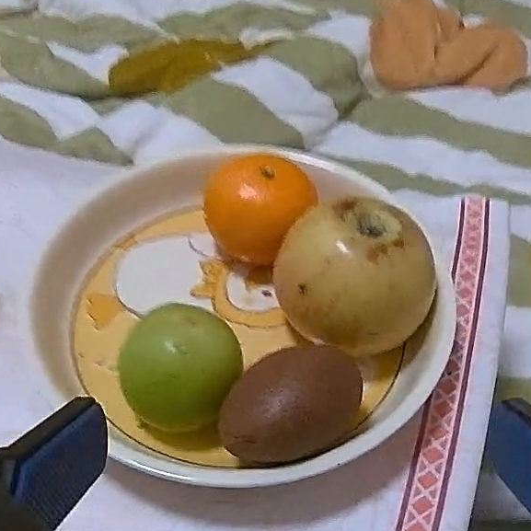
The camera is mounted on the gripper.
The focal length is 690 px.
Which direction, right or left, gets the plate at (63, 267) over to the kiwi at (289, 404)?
Right.
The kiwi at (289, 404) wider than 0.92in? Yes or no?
Yes.
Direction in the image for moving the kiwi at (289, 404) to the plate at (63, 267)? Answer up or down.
Up.
